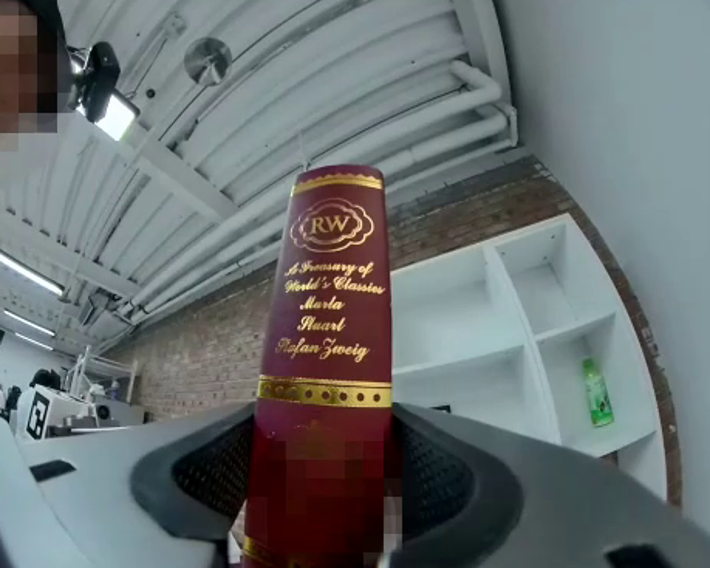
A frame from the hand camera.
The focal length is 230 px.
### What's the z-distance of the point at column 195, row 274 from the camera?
161.1 centimetres.

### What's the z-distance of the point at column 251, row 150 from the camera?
128.6 centimetres.

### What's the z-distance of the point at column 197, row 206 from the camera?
130.8 centimetres.

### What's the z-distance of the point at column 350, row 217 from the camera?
9.5 centimetres.

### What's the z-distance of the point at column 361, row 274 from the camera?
8.5 centimetres.

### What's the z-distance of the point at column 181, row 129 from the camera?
104.2 centimetres.

